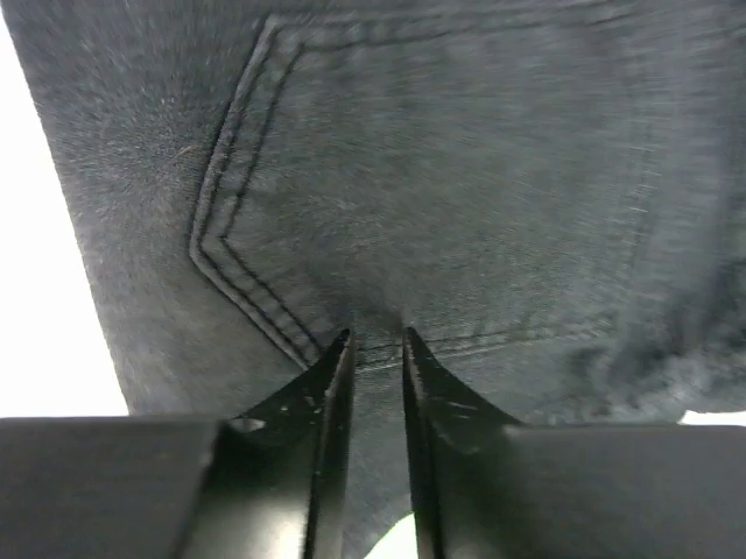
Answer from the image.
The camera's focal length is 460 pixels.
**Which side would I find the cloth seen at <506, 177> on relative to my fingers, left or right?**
right

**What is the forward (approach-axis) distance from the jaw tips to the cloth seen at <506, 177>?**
0.038 m

